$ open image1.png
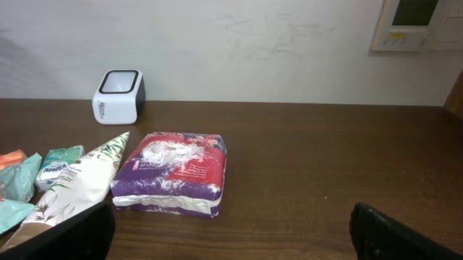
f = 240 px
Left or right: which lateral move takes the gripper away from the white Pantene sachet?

right

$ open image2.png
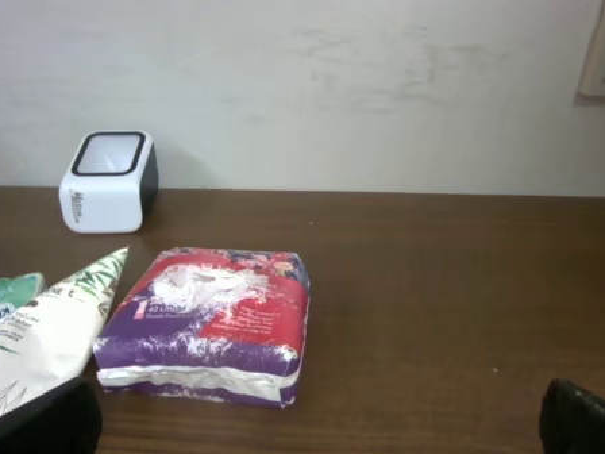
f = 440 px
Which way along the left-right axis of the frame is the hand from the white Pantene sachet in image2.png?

right

